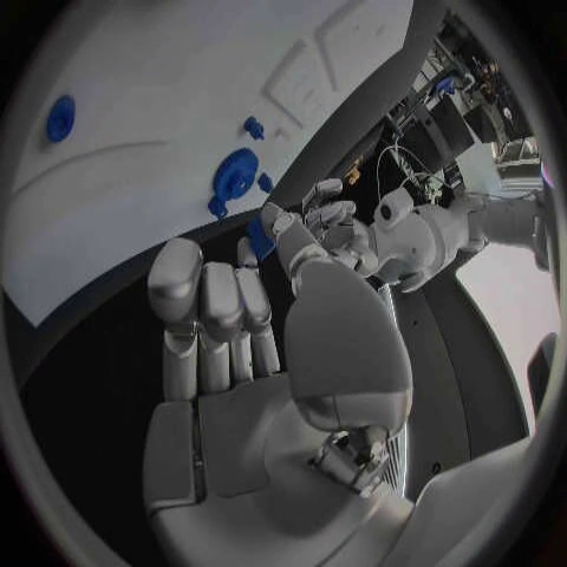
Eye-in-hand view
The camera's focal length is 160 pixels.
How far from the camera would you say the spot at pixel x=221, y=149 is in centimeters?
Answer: 12.9
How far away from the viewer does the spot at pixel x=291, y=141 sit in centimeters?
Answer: 20.3
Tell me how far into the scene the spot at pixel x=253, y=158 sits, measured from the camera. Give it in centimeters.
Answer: 15.8
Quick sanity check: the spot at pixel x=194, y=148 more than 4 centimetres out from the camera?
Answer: yes
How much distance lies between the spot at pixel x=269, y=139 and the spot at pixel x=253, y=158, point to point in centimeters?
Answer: 3.8
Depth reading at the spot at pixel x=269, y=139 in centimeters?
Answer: 16.9
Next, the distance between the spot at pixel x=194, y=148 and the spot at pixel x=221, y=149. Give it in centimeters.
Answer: 3.2
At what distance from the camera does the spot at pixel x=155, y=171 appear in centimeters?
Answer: 9.0
